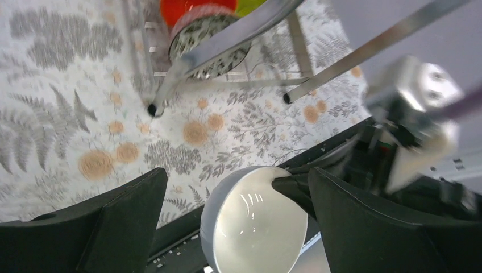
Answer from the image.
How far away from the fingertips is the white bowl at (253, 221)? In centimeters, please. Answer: 13.4
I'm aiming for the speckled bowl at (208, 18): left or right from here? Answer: left
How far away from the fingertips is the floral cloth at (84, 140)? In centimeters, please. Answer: 27.2
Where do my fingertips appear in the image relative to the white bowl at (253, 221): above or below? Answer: above
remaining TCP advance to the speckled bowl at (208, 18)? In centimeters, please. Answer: 21.7
